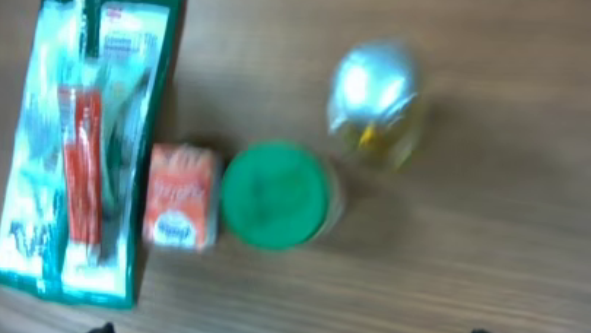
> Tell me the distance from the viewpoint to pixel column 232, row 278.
I'd say 37.4 cm.
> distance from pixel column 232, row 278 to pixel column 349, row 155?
The distance is about 13.4 cm.
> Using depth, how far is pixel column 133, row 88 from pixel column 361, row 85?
About 24.7 cm apart.
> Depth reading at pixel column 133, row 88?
38.2 cm.
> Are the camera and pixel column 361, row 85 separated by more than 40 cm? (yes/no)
no
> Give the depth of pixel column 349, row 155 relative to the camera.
About 35.8 cm.
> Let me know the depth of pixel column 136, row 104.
Pixel column 136, row 104 sits about 38.6 cm away.
